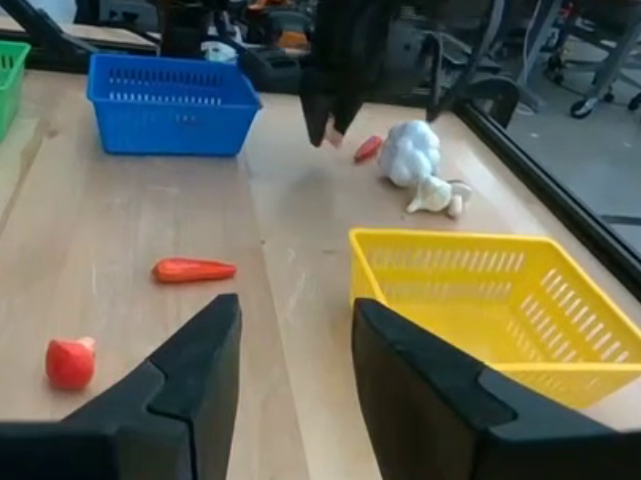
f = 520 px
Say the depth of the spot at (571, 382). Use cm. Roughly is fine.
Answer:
29
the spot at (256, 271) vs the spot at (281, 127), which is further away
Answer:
spot at (281, 127)
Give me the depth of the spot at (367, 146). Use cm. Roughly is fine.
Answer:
54
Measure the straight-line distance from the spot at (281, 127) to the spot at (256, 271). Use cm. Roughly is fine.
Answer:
25
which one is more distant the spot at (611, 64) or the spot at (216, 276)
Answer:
spot at (611, 64)
